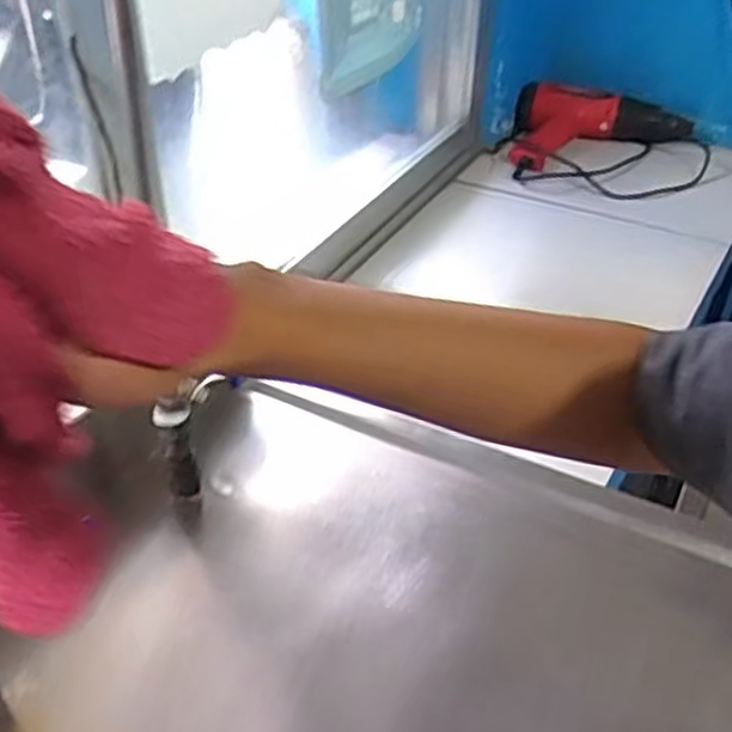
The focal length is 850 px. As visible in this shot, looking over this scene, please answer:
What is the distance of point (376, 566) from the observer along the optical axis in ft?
2.324

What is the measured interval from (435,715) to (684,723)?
7.31 inches

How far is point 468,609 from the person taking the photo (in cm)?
67.8

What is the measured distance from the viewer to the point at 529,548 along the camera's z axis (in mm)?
721

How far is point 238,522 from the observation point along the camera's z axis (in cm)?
75.7

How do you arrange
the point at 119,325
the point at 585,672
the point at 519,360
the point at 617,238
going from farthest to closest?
the point at 617,238 → the point at 585,672 → the point at 519,360 → the point at 119,325

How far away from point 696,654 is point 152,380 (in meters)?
0.533

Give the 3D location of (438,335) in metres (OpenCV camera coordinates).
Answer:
(0.031, -0.012, 0.375)

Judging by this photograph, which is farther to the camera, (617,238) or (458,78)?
(458,78)

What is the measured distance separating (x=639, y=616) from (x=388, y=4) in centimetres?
75.2

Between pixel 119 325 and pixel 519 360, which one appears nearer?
pixel 119 325

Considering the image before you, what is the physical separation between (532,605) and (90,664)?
1.178 ft

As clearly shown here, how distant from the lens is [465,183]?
1311 millimetres

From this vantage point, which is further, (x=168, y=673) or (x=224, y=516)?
(x=224, y=516)

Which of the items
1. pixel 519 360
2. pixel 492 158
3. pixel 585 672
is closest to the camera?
pixel 519 360

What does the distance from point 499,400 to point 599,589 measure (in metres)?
0.371

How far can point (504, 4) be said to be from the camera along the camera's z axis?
1.382m

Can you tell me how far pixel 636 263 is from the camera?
125.8 centimetres

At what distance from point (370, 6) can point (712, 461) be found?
80.3cm

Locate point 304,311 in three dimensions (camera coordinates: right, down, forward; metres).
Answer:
(-0.025, -0.021, 0.347)

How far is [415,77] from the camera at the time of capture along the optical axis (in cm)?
139.0

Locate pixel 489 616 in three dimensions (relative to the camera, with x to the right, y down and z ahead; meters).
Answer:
(0.100, 0.204, 0.674)

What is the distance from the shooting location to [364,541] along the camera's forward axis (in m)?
0.726
